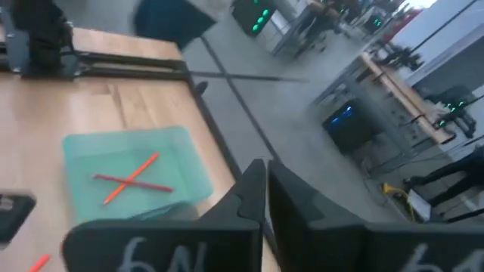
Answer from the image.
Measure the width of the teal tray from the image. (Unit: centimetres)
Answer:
18.0 cm
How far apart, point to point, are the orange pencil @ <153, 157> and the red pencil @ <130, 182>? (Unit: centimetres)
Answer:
8.4 cm
